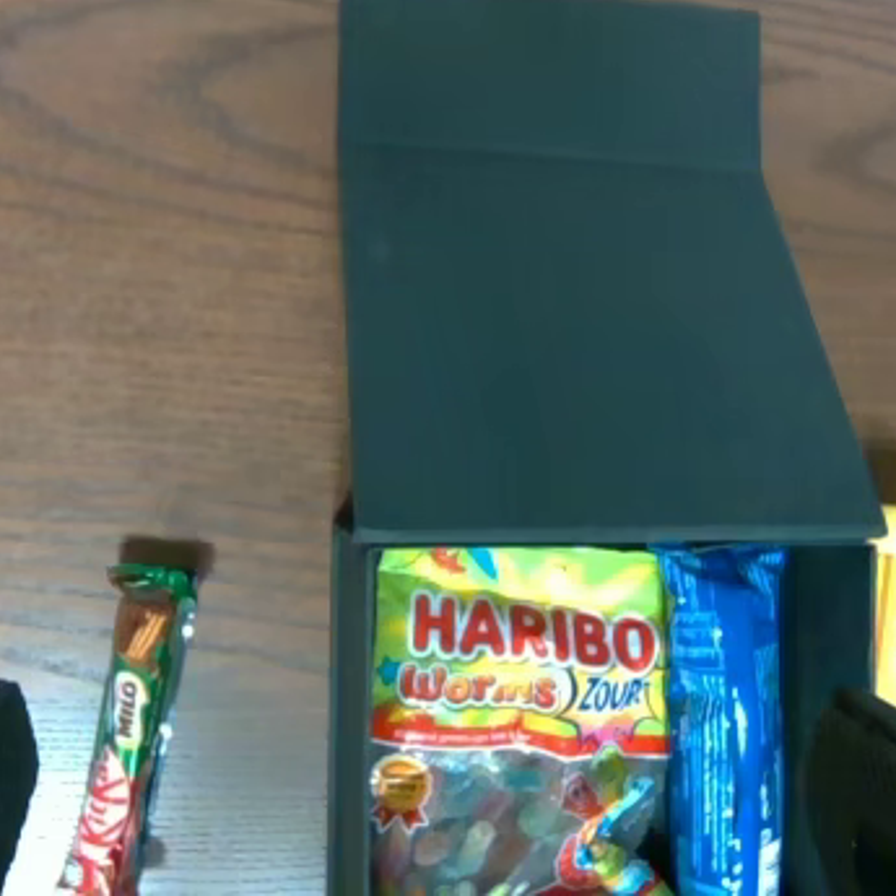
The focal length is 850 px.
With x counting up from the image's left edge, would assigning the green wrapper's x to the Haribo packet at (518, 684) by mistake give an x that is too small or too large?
too small
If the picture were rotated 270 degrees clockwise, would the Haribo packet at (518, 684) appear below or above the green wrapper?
above
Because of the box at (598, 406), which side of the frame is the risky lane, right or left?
right
